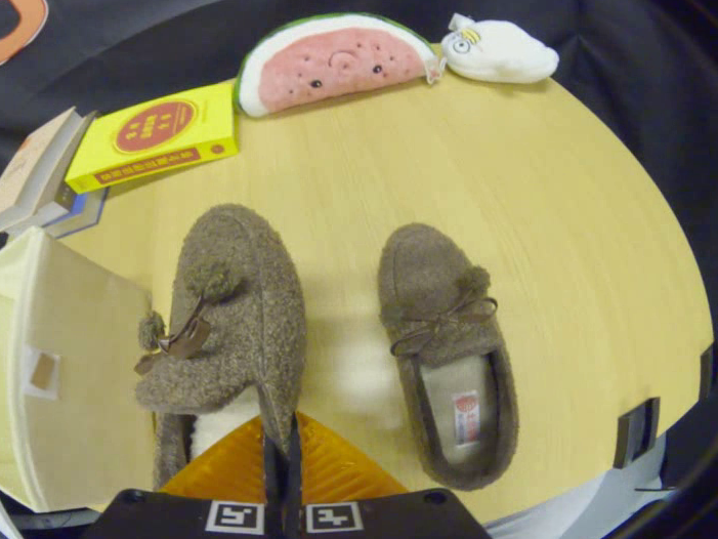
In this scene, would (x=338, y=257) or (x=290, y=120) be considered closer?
(x=338, y=257)

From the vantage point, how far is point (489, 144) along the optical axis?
376 millimetres

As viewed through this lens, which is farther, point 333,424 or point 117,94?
point 117,94

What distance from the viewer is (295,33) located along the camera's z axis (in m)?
0.323

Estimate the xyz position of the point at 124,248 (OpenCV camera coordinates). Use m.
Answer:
(-0.288, -0.031, 0.336)

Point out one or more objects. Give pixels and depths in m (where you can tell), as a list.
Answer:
- watermelon plush (335, 60): 0.352 m
- cream fabric storage box (38, 378): 0.130 m
- wooden table (550, 194): 0.335 m
- white plush (499, 50)
- yellow box (152, 137): 0.358 m

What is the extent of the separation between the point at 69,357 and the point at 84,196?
1.142 ft

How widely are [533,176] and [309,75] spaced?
0.318 m

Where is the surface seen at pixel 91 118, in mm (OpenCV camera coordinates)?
(-494, -348, 412)

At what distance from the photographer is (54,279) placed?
0.573ft

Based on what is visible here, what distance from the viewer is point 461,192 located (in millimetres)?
339

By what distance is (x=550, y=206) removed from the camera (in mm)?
326

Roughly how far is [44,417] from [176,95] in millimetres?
544

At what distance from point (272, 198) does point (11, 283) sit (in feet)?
1.071

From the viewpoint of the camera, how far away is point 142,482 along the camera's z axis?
18.6cm

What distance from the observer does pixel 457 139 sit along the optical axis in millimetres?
382

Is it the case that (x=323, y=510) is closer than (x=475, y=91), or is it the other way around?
(x=323, y=510)

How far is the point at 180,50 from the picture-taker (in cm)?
46.4
